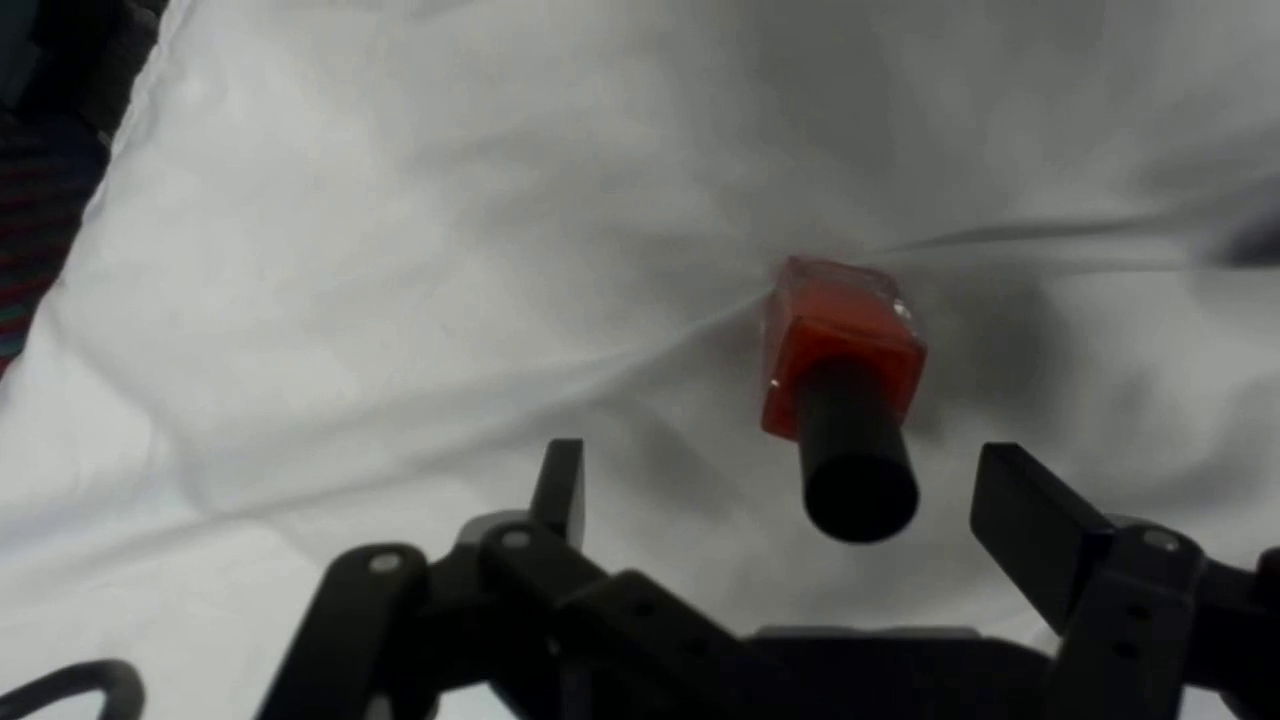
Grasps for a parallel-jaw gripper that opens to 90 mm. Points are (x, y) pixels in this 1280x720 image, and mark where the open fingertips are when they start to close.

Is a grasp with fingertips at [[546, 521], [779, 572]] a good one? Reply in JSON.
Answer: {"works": false, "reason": "misses"}

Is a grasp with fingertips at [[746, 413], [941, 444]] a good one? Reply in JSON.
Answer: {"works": true}

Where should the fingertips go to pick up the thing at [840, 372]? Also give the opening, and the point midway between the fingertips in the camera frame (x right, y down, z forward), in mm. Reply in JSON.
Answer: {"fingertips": [[743, 374], [960, 411]], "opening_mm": 41, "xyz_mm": [39, 5, 140]}

